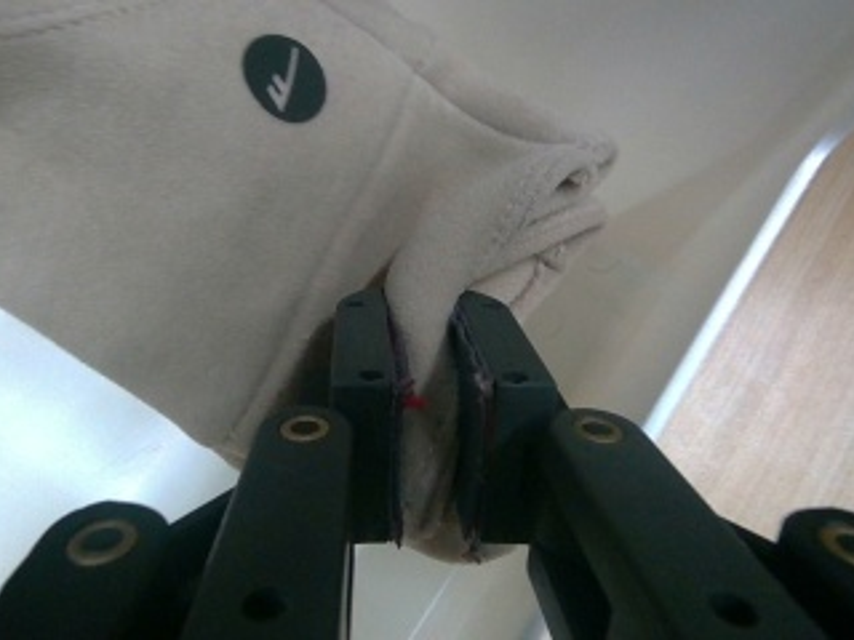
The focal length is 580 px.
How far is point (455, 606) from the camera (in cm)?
15.7
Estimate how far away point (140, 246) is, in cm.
11.2
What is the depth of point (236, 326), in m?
0.114
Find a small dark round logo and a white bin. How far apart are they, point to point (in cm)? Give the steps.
Small dark round logo: pixel (286, 84), depth ~ 13.3 cm
White bin: pixel (727, 86), depth ~ 21.0 cm
Offset in the image plane ~ 15.3 cm
Depth offset = 21.0 - 13.3 = 7.7 cm
Straight-line distance = sqrt(offset in the image plane**2 + depth offset**2) = sqrt(15.3**2 + 7.7**2) = 17.1 cm
